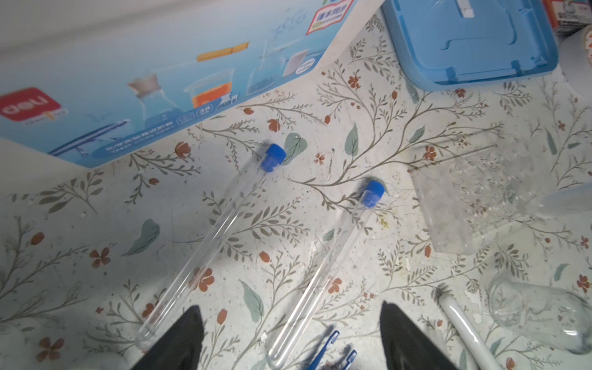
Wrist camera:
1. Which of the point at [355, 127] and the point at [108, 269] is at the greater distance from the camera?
The point at [355, 127] is further away.
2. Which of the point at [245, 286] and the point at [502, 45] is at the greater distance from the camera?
The point at [502, 45] is further away.
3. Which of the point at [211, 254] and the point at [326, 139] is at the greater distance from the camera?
The point at [326, 139] is further away.
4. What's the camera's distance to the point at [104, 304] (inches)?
6.1 inches, roughly.
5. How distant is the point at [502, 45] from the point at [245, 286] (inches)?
Roughly 15.8 inches.
